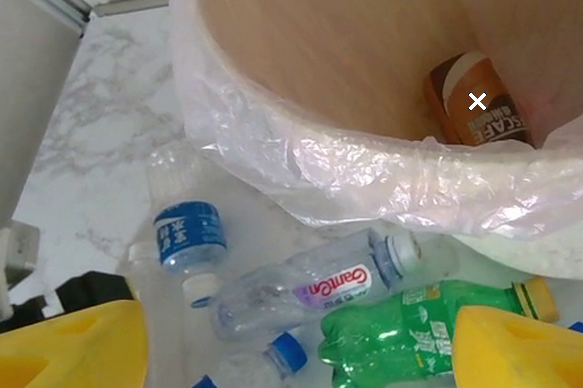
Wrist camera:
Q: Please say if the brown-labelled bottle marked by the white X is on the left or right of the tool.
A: Right
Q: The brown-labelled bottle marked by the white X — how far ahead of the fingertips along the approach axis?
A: About 290 millimeters
